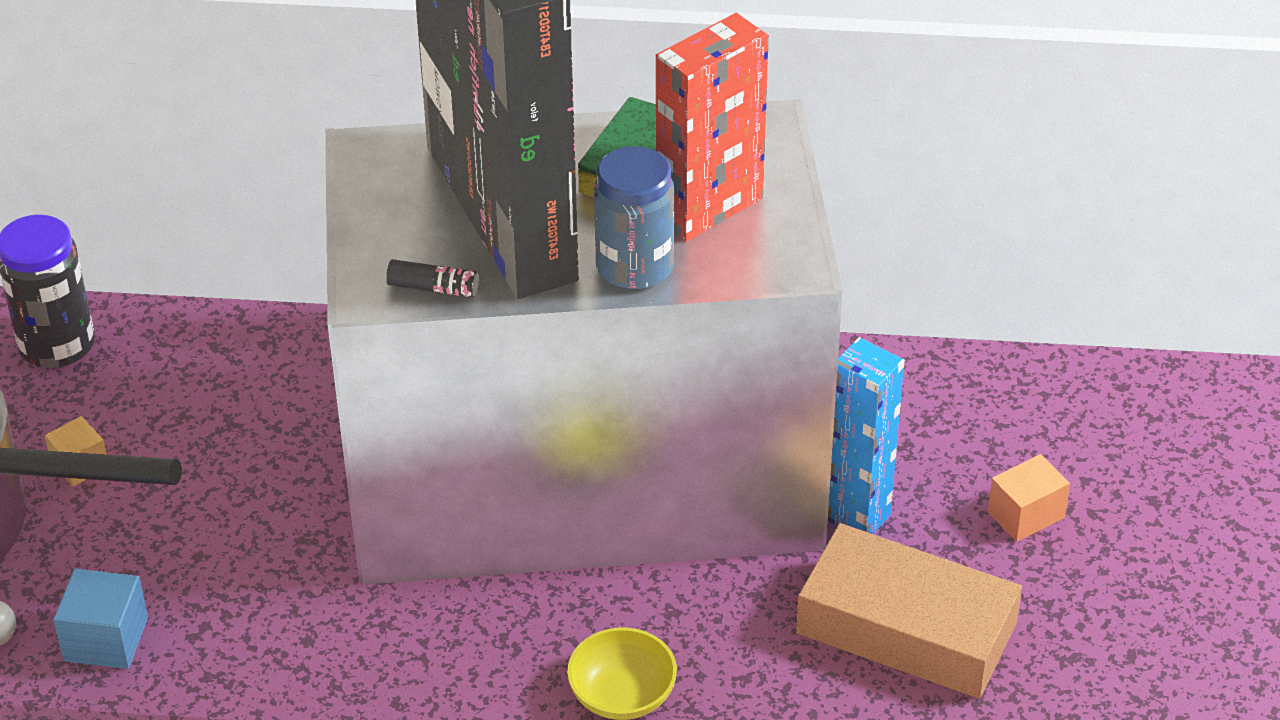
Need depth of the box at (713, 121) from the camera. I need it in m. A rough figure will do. Approximately 2.1 metres.
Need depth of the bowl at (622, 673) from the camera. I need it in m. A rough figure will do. Approximately 2.2 metres.
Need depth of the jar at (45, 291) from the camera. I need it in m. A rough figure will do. Approximately 2.4 metres.
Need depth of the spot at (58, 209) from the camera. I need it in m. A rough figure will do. Approximately 2.9 metres.
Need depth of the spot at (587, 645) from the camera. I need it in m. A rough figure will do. Approximately 2.2 metres.
